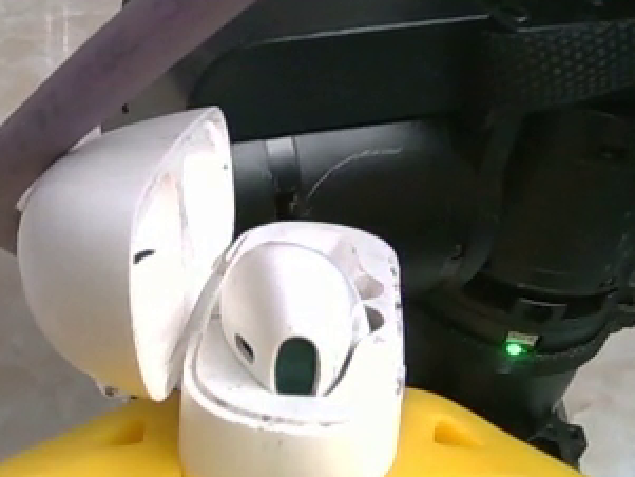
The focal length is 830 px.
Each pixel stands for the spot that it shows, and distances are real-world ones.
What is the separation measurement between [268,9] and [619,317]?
5.24 inches

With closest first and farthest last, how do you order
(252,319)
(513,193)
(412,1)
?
(252,319), (412,1), (513,193)

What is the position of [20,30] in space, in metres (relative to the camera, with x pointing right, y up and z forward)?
(-0.220, 0.153, 0.591)

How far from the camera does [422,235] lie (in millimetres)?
147

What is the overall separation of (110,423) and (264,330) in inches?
0.80

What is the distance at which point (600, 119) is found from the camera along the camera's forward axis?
155mm

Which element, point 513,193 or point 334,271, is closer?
point 334,271

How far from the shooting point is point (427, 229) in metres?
0.147

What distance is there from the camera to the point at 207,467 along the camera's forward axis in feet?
0.237

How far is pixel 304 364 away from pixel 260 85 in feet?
0.192

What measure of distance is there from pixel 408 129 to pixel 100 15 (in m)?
0.545

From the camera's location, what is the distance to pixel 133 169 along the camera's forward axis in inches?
2.96

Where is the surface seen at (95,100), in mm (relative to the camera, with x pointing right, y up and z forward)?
(-22, 14, 80)

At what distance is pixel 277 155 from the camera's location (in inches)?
5.11

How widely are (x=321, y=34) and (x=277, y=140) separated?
0.019 metres

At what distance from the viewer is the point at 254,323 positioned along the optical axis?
7.4 cm

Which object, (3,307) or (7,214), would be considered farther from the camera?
(3,307)

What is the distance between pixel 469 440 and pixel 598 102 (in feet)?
0.312

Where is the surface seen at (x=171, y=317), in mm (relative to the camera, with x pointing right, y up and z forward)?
(-13, -7, 77)

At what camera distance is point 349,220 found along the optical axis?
138 millimetres

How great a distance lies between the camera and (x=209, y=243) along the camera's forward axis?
90 millimetres

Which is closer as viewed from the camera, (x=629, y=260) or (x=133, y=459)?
(x=133, y=459)

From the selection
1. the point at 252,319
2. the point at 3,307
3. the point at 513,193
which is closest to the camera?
the point at 252,319
